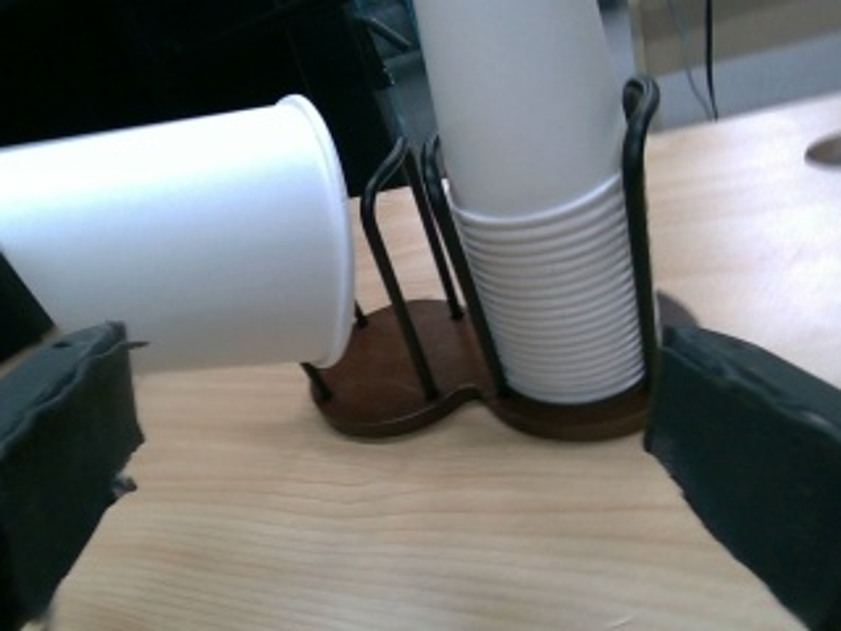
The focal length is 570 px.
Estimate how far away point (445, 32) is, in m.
0.189
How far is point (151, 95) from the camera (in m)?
1.371
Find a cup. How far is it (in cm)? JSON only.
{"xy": [143, 237], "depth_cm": 12.3}
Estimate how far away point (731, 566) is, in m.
0.191
